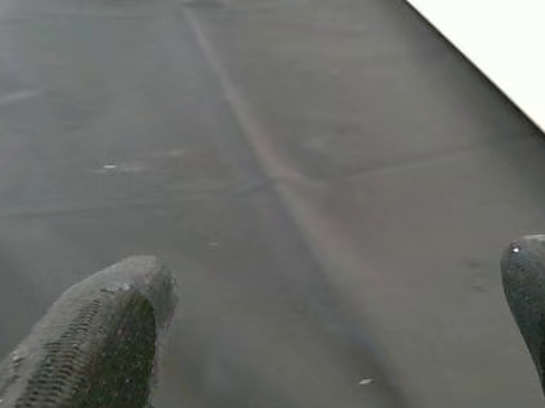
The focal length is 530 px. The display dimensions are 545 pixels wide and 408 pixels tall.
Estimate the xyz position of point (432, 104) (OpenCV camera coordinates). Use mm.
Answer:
(95, -59, 310)

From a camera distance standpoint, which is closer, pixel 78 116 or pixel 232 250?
pixel 232 250

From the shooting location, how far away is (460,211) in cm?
24.3

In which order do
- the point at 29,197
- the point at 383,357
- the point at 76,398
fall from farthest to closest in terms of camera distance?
the point at 29,197, the point at 383,357, the point at 76,398

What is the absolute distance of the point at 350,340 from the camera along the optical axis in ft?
0.630

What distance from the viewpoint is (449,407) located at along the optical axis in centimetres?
16.9

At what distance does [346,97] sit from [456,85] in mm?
70

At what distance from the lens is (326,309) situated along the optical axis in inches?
8.01

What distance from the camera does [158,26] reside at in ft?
1.332

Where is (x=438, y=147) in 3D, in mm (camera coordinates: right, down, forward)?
(90, -30, 280)

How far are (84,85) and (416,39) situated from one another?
226 mm

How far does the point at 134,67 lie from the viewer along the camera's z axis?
36.5cm

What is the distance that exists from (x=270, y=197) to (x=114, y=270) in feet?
0.557

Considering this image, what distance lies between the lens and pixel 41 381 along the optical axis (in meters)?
0.064

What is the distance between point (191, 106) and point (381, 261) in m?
0.161

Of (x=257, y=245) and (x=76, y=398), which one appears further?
(x=257, y=245)

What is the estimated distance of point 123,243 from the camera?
241 mm

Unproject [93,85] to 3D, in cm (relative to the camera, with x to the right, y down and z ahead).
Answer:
(-11.5, -7.6, 34.9)

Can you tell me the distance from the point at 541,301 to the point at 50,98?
320mm

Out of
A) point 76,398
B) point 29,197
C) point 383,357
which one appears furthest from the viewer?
point 29,197

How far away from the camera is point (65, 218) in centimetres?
25.2

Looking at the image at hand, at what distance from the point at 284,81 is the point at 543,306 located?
0.897 feet

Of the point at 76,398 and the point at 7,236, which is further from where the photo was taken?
the point at 7,236
